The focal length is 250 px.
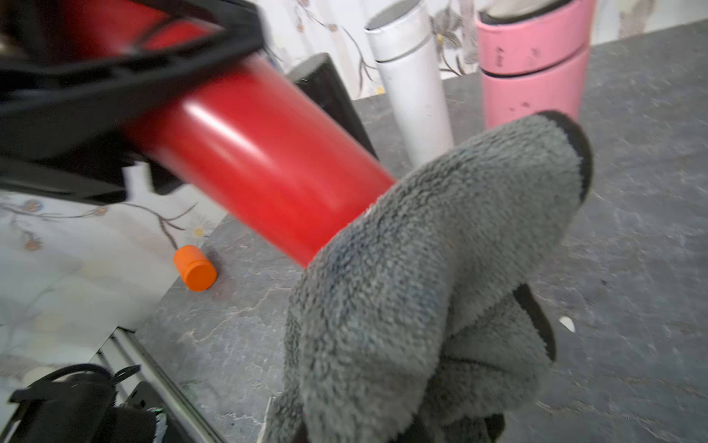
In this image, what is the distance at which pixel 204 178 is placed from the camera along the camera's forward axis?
0.316ft

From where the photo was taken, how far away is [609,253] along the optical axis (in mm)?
247

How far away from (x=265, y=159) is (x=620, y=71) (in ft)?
1.852

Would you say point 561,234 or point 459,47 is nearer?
point 561,234

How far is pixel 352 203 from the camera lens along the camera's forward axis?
0.099m

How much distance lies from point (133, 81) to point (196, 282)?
0.499m

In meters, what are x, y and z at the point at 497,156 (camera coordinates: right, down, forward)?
(0.041, -0.016, 0.074)

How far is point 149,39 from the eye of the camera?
84mm

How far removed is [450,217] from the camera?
0.227 feet

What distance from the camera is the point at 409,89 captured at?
272 mm

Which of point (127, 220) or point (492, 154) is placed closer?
point (492, 154)

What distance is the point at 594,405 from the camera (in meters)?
0.191

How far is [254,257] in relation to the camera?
19.71 inches

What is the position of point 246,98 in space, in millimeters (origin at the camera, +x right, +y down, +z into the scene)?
(-42, -41, 93)

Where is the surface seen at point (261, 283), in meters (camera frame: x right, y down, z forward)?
(-0.172, 0.113, 0.441)

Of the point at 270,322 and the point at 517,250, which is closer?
the point at 517,250

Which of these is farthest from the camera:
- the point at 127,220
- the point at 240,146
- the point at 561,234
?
the point at 127,220

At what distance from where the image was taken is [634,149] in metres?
0.300

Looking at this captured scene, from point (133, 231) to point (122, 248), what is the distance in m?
0.036

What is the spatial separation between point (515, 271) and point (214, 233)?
0.711 meters

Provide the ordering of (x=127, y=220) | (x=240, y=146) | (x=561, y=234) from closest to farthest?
(x=561, y=234)
(x=240, y=146)
(x=127, y=220)

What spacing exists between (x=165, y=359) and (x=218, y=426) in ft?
0.655

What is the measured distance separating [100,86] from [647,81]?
57.8 centimetres
